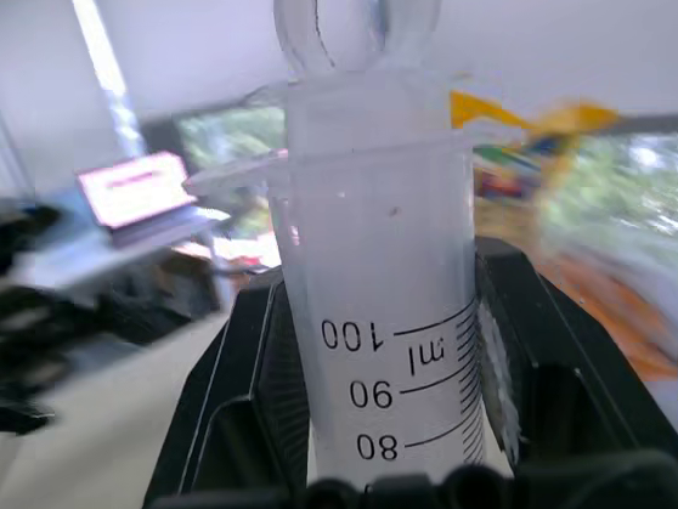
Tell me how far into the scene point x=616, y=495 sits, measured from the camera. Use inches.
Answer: 2.0in
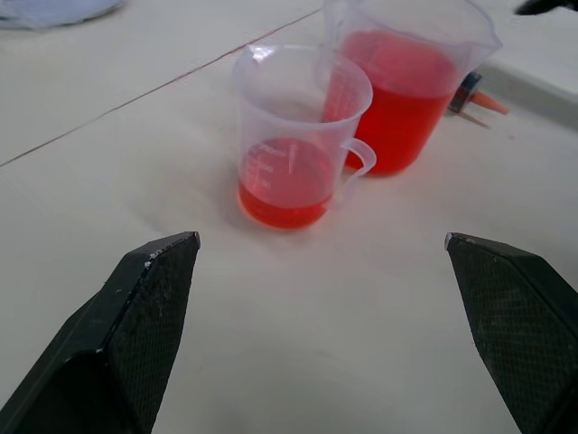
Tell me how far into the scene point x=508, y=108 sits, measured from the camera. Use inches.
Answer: 13.4in
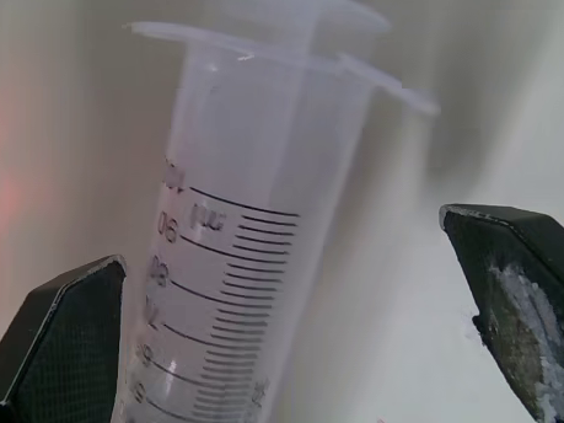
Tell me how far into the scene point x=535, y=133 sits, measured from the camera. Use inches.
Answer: 4.4in
